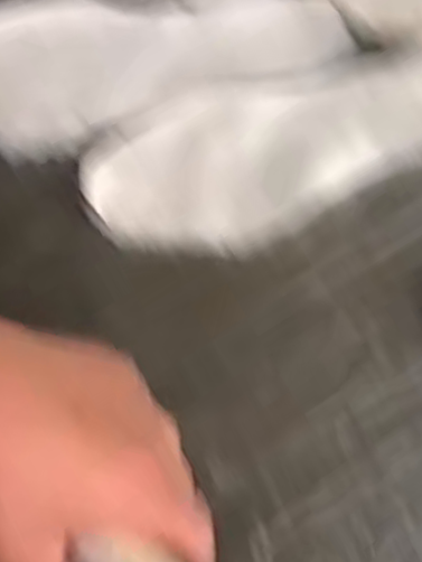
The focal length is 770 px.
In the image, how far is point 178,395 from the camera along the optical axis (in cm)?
44.5

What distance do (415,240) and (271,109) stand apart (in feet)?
0.391

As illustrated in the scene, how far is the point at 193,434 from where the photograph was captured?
438 millimetres

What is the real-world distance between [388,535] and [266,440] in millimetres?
80

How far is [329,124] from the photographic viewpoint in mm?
461

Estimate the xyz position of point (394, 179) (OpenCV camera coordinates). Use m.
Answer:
(0.111, -0.061, 0.457)

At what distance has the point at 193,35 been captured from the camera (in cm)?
48.2

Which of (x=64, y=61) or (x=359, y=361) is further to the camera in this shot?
(x=64, y=61)

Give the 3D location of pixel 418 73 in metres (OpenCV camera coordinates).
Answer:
(0.129, -0.129, 0.461)

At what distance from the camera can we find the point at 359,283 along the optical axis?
45.2 cm

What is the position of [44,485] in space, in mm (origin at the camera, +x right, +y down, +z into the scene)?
(-64, 78, 333)

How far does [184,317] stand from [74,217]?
9.0 centimetres

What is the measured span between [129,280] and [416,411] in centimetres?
17.9

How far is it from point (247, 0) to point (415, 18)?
0.360 ft

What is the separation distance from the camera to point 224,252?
45.9 cm

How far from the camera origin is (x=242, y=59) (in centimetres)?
47.4

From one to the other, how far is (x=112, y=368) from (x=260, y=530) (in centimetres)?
14.2

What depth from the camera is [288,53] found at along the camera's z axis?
1.552 feet

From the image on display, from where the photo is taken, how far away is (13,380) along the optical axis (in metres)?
0.325

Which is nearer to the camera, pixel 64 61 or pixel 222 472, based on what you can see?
pixel 222 472
